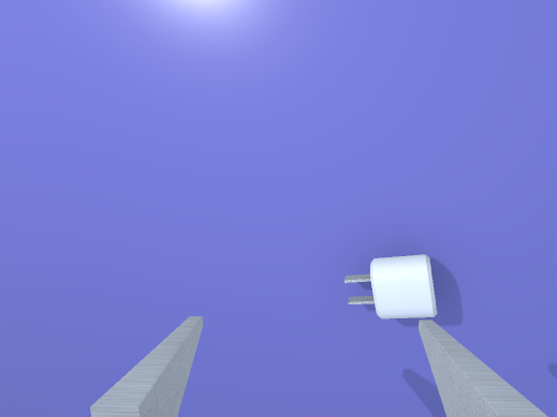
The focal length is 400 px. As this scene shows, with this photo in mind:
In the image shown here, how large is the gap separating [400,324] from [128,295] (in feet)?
0.600

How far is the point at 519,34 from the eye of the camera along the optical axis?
0.175 metres

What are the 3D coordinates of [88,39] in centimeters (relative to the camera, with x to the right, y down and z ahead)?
(-11.6, -10.4, 24.5)

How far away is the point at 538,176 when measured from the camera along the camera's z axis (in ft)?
0.613

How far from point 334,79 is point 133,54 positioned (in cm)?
12.2

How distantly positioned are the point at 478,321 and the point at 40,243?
29.5cm

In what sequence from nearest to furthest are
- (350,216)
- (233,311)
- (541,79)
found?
(541,79) < (350,216) < (233,311)

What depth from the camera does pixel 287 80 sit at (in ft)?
0.699

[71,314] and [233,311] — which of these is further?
[71,314]

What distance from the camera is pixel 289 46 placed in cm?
20.8

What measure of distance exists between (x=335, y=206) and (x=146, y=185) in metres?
0.122

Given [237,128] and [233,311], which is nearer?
[237,128]

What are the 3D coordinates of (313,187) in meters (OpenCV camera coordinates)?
(0.020, -0.012, 0.223)

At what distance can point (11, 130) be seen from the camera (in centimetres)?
28.2

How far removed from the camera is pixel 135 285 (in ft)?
0.922

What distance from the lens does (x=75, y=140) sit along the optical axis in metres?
0.267

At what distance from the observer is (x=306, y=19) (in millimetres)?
202
